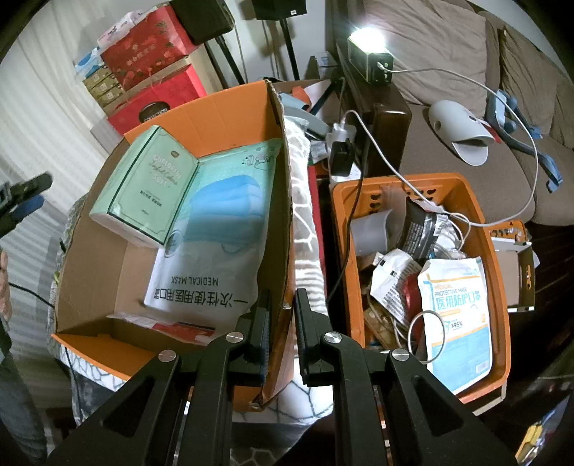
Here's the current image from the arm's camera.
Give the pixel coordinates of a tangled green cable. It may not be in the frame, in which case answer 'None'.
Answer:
None
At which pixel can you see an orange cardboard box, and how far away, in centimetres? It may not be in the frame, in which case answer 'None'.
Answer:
215,108, 24 centimeters
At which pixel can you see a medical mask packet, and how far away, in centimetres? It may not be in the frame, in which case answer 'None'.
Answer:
215,229, 21 centimeters
